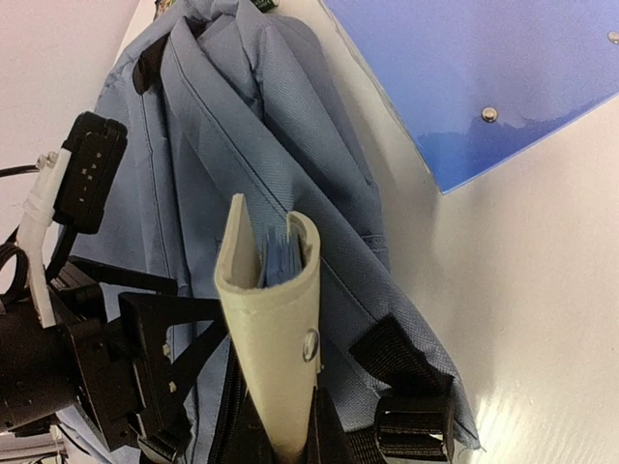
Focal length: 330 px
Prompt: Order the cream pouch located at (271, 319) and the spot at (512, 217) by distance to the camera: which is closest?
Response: The cream pouch located at (271, 319) is the nearer one.

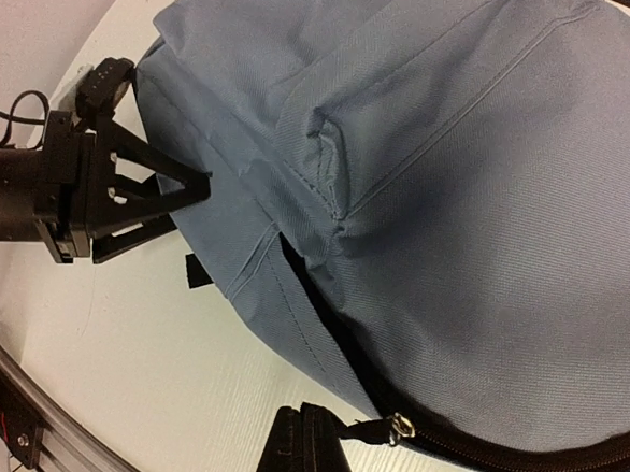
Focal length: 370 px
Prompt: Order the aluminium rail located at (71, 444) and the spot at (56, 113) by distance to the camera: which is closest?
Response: The spot at (56, 113) is the nearer one.

